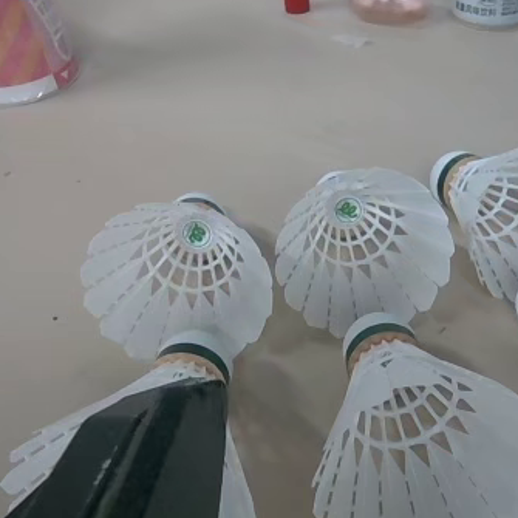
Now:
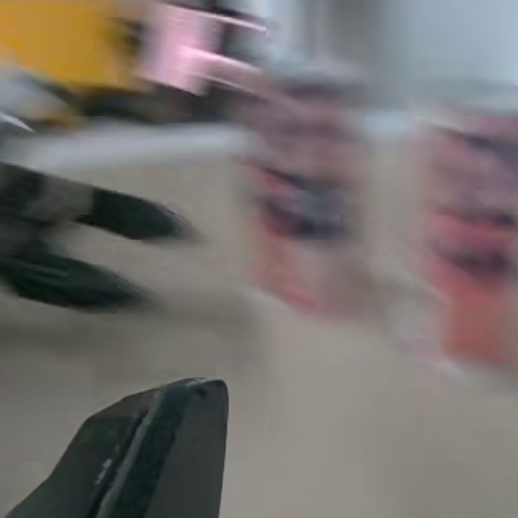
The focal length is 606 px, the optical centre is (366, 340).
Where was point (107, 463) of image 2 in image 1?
on the gripper
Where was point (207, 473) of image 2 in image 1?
on the gripper
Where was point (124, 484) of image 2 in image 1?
on the gripper
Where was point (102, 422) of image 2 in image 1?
on the gripper
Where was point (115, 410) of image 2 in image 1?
on the gripper
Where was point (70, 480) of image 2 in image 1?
on the gripper
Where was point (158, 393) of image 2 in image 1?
on the gripper
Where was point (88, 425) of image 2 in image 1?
on the gripper
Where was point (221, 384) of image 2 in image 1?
on the gripper
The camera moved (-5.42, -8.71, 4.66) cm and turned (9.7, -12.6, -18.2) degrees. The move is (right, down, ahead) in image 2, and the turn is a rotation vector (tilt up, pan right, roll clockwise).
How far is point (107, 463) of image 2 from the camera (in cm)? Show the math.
In image 1: it moves with the camera, so can't triangulate
Depth by eye ≈ 6.4 cm
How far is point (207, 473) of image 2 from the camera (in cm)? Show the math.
In image 1: it moves with the camera, so can't triangulate
Depth by eye ≈ 8.6 cm
